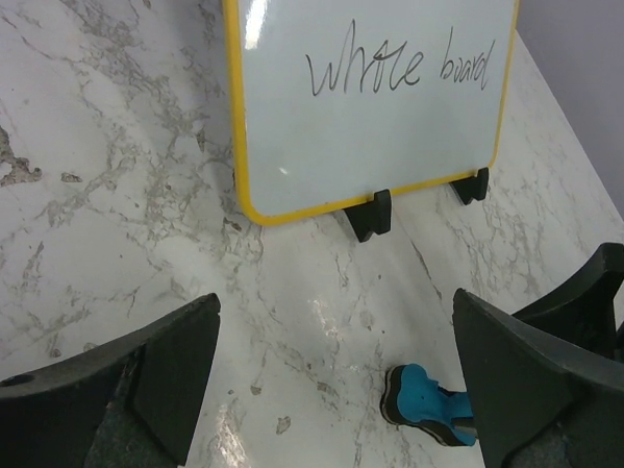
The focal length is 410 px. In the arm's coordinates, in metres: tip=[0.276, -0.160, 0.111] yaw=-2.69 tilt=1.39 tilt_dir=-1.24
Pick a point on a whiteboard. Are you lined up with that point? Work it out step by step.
Whiteboard: pixel (362, 98)
Where the gripper would land if lowered straight down: (237, 358)
Gap right in the image ≈ 0.040 m
Gap up in the image ≈ 0.158 m
Image right, in the arm's axes = (cos(yaw), sin(yaw)) = (cos(-2.69), sin(-2.69)) = (-0.900, -0.436)
Image up, in the arm's axes = (-sin(yaw), cos(yaw)) = (0.436, -0.900)
Move = gap right × image right + gap up × image up = 0.040 × (-0.900, -0.436) + 0.158 × (0.436, -0.900) = (0.033, -0.160) m
Target = tip + move = (0.276, -0.160) + (0.033, -0.160) = (0.309, -0.320) m
Length of the move = √(0.033² + (-0.160)²) = 0.163 m
Lined up (within 0.02 m)? 0.163 ≥ 0.02, so no
